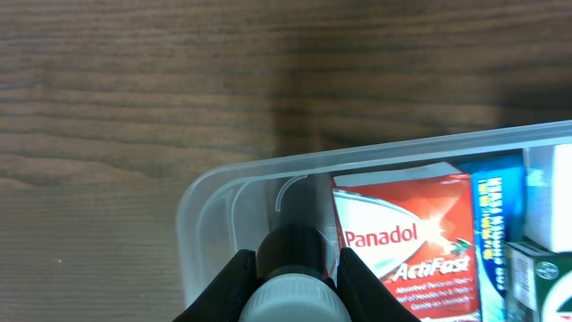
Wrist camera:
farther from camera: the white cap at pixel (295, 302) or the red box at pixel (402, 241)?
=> red box
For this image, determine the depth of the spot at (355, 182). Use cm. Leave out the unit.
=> 14.7
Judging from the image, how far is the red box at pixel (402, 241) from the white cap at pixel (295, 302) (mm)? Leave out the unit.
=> 94
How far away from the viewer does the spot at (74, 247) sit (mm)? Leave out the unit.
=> 204
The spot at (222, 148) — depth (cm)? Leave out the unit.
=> 19.0
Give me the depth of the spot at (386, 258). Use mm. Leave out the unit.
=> 146
